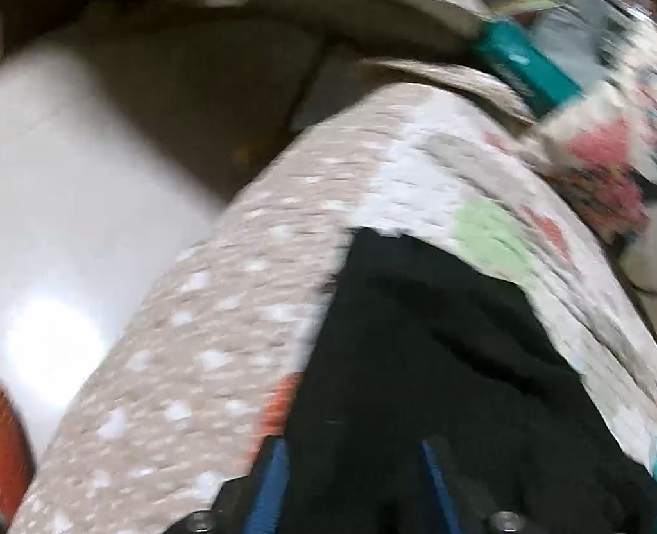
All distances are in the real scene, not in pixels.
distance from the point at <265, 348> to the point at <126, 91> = 75.9 cm
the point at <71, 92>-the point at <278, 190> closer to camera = the point at <278, 190>
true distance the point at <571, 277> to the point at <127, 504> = 40.1 cm
